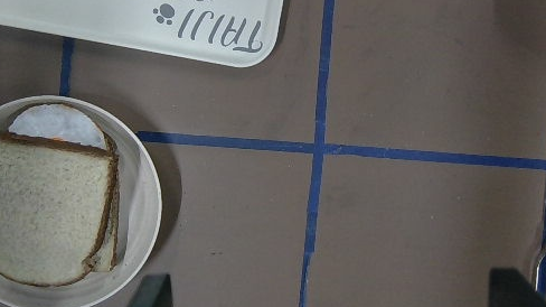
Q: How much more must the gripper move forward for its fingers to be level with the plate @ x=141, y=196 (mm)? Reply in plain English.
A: Depth-wise, along the approach, the plate @ x=141, y=196 lies in front of the fingers by 329 millimeters.
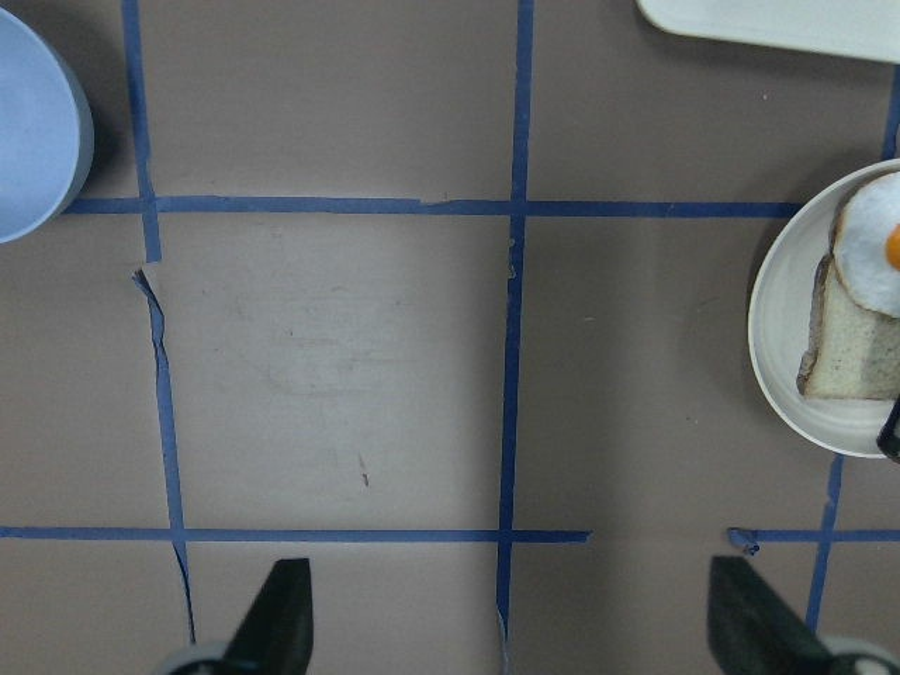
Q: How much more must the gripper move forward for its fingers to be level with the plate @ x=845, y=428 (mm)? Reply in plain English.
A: Depth-wise, along the approach, the plate @ x=845, y=428 lies in front of the fingers by 295 millimeters.
